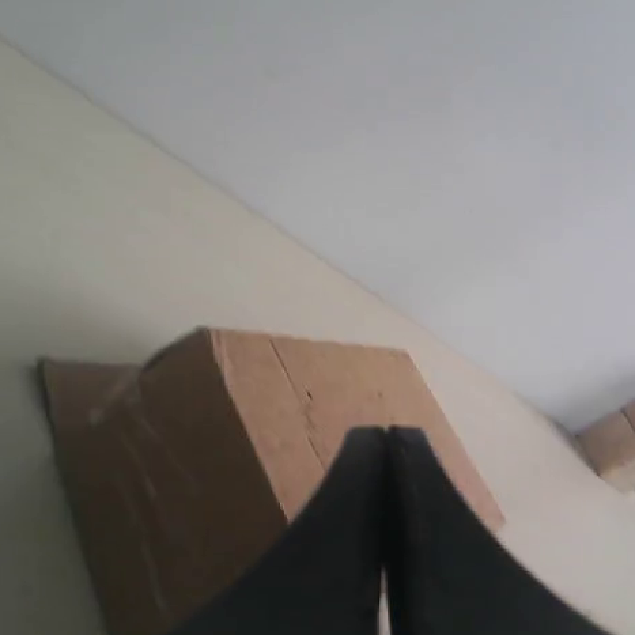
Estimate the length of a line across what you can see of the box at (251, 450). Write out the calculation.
Physical span ≈ 21.8 cm
Endpoints: (74, 511), (429, 390)
Span in the image = √((429 − 74)² + (511 − 390)²) = 375 px
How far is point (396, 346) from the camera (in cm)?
74.8
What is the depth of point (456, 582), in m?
0.07
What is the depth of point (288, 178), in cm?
68.1
